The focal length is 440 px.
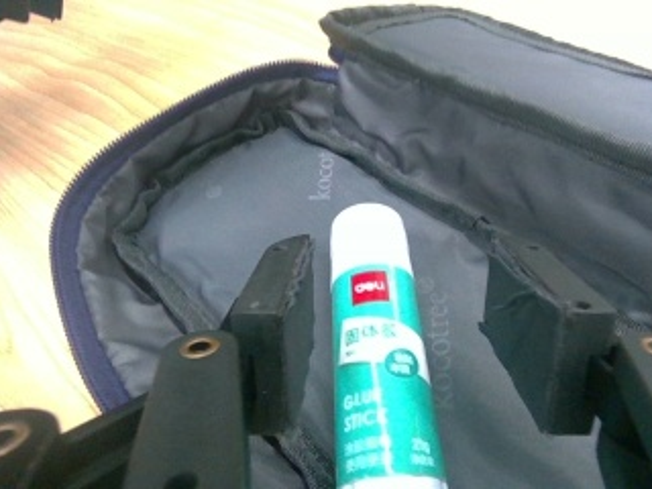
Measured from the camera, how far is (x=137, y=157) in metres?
0.177

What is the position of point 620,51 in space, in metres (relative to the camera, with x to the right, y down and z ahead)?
(0.151, -0.099, 0.213)

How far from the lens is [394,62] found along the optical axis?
175 mm

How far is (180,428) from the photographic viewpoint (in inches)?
2.14

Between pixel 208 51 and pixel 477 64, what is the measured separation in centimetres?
18.1

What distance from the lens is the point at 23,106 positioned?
0.287 m

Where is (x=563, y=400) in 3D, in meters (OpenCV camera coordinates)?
(0.039, 0.026, 0.070)

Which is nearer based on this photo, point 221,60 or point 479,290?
point 479,290

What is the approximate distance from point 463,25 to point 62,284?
0.680 feet

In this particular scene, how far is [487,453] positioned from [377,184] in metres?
0.106

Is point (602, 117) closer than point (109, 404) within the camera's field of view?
No

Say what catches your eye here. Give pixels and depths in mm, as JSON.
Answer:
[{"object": "open pencil case", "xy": [567, 166], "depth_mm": 131}, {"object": "glue stick", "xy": [382, 357], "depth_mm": 90}]

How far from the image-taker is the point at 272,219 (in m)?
0.177

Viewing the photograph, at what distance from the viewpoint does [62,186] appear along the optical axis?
23.1 cm

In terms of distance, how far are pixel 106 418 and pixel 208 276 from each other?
0.104 meters

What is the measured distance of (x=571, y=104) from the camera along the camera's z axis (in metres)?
0.144

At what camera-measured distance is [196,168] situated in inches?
7.92

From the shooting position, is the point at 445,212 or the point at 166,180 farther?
the point at 166,180
